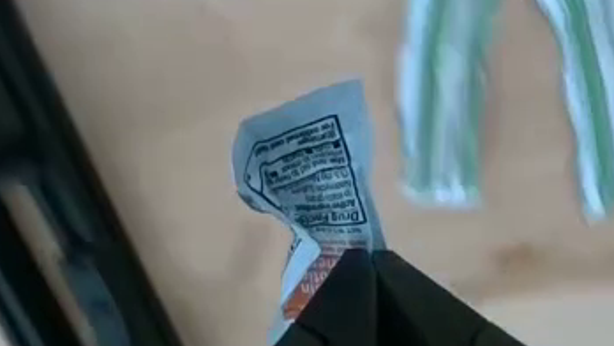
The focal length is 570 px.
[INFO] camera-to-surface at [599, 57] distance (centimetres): 18
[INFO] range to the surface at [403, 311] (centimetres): 8
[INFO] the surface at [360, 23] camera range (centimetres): 20
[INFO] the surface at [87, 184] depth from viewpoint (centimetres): 24
